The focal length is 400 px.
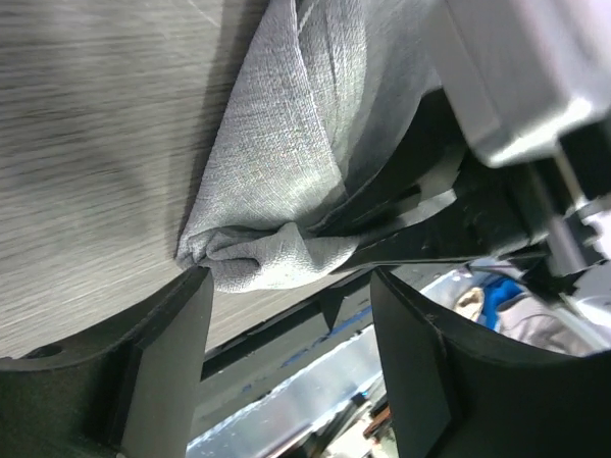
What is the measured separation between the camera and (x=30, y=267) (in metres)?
0.128

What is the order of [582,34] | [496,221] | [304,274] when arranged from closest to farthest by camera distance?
1. [582,34]
2. [496,221]
3. [304,274]

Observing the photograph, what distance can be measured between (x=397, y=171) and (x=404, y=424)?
0.344ft

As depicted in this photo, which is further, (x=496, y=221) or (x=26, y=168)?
(x=496, y=221)

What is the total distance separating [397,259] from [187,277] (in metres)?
0.099

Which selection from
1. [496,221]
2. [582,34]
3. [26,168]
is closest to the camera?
[582,34]

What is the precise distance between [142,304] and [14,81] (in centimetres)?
6.1

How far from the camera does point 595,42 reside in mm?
67

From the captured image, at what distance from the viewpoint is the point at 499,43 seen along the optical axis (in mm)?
78

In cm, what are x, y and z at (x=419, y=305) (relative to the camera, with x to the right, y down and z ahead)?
(2.9, 2.0, 10.3)

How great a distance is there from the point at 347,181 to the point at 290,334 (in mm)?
166

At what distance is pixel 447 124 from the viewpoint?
0.136 meters

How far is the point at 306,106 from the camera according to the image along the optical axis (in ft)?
0.417

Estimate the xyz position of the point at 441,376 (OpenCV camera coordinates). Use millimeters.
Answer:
(26, 28, 77)

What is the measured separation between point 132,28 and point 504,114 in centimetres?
9.1

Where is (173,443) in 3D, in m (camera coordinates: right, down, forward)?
(-0.033, 0.054, 0.100)

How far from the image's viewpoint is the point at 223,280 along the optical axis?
0.176 meters

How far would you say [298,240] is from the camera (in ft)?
0.604

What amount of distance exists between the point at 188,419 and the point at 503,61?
0.118 metres

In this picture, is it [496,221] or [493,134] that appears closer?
[493,134]

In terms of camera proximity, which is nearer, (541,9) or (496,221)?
(541,9)

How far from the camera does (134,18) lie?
9.9 cm

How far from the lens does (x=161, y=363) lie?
0.090 metres
